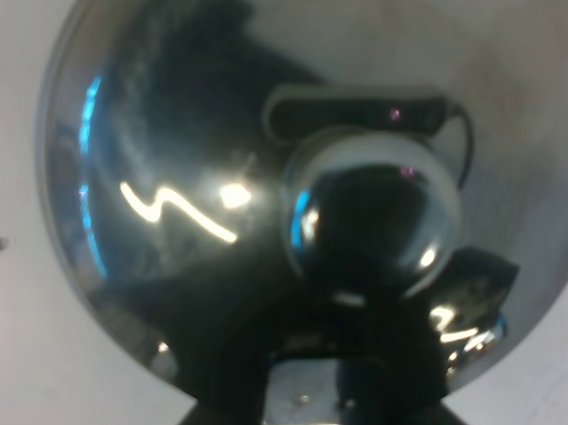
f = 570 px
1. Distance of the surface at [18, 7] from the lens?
6.8 in.
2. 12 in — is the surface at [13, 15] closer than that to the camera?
Yep.
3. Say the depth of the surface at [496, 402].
8.9 in.
